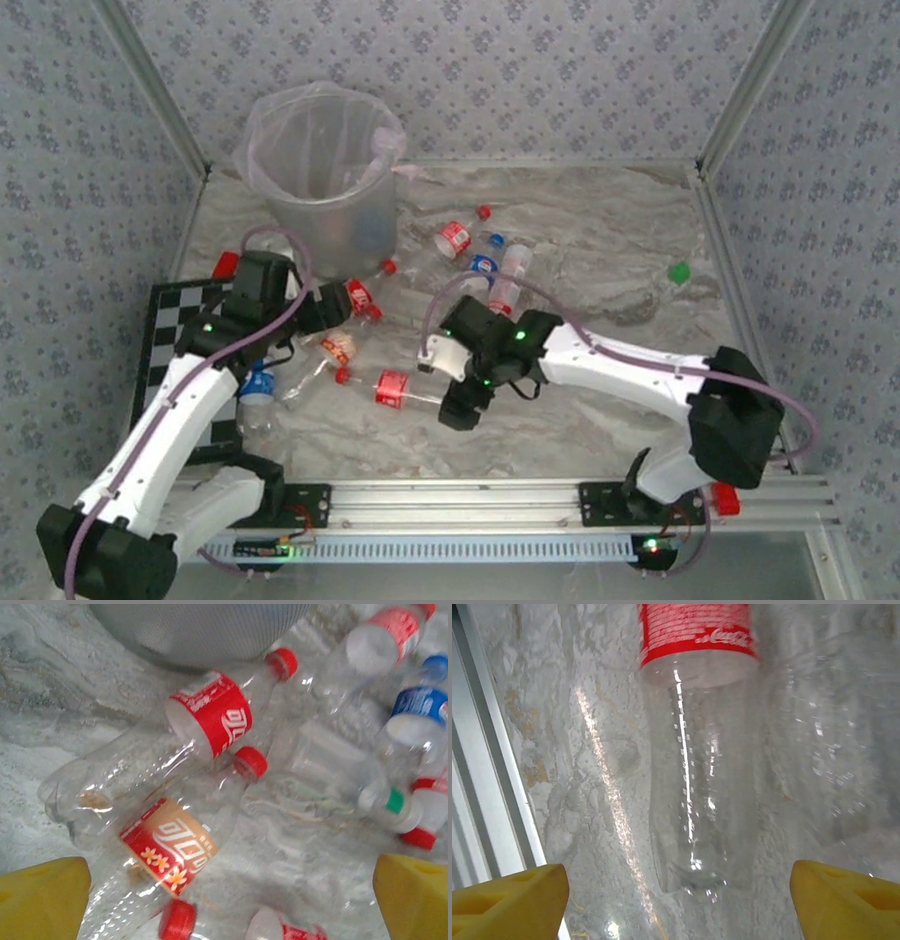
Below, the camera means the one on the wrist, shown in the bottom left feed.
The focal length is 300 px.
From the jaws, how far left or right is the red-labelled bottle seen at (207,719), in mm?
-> 17 millimeters to the left
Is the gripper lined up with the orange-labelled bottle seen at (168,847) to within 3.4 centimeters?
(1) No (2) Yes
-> (1)
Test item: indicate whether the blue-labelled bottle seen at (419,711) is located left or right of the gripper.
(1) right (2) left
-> (1)
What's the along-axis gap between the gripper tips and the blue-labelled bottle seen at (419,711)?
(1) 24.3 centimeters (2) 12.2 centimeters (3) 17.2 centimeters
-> (1)
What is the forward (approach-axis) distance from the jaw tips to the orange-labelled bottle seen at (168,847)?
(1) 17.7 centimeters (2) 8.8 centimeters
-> (2)
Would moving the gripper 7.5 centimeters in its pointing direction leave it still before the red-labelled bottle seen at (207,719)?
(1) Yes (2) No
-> (1)
